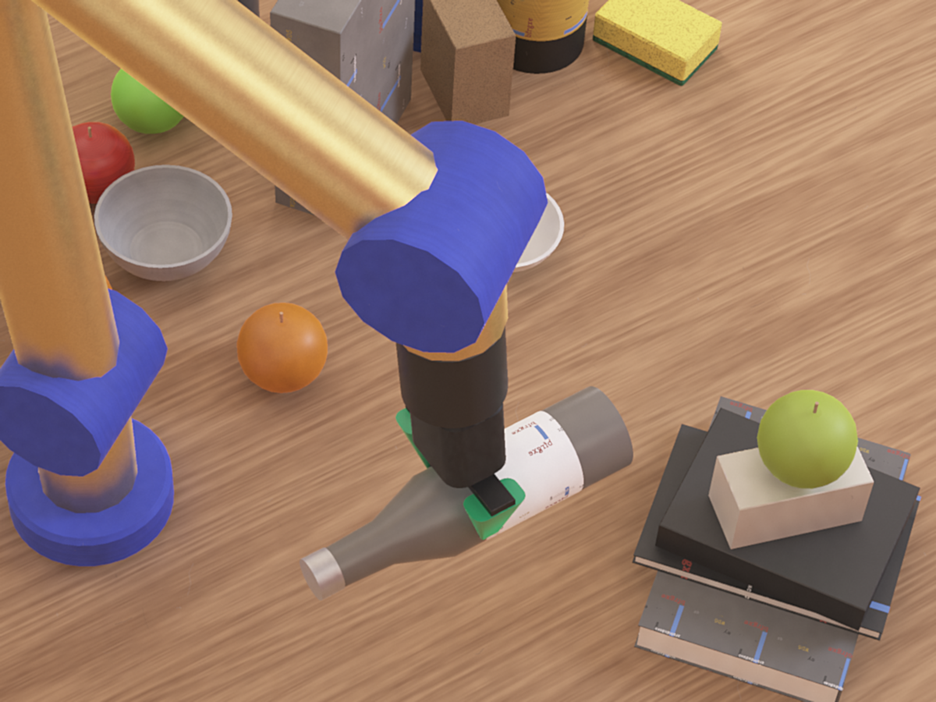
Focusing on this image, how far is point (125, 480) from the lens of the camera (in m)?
1.716

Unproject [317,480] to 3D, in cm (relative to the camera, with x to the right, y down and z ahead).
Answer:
(-11.3, 9.8, 178.8)

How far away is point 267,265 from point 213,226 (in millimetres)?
54

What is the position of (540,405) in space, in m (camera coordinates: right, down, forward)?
(0.056, 0.043, 1.841)

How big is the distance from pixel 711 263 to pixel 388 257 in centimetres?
65.2

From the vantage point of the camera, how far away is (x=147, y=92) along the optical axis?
1954 mm

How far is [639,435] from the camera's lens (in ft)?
5.997

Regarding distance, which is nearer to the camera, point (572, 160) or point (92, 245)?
point (92, 245)

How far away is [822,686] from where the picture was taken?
1.670m

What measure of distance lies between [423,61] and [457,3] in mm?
83

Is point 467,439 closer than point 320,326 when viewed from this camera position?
Yes

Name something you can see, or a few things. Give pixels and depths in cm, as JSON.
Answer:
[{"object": "box", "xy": [468, 58], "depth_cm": 195.6}, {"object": "sponge", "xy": [658, 35], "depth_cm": 205.3}]

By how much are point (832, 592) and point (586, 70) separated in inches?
23.48

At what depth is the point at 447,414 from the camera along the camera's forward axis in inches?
57.20

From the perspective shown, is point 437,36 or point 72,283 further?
point 437,36

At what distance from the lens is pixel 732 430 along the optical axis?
1.750m

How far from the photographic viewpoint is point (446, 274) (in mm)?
1324

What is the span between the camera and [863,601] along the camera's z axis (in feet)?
5.455
